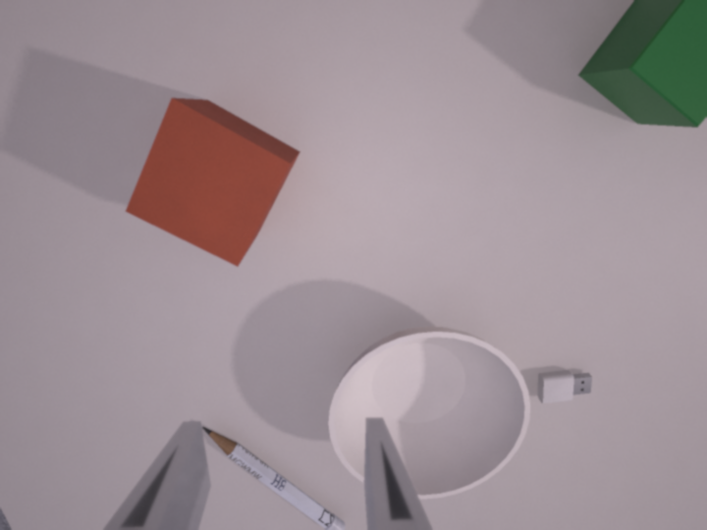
I'm trying to aim at the block located at (211, 178) — tell me the sideways and up/down shift. Round it. Say it as you would aloud. Left: four centimetres, up: three centimetres.
How far do I need to slide sideways to line up with the bowl located at (433, 407)? Round it. Say it as you would aloud. Right: seven centimetres.
Lateral shift needed to align the end effector with the cube located at (655, 63)? Round it. Say it as you would aloud. Right: fourteen centimetres.
Looking at the image, how far left or right of the fingertips is the USB stick located at (562, 386)? Round it. Say it as you would aloud. Right: fourteen centimetres.
Which way should the end effector shift to line up with the pencil located at (276, 482), left or right? Left.
In this wrist-cam shot, is the surface at (230, 423) on the left or the right side of the fingers? Left.
Estimate how far the surface at (7, 441) sits to the left or right of the gripper tips. Round it. Say it as you would aloud. Left: twenty centimetres.
Relative to where the hand is now, is the surface at (204, 344) left or right? Left.
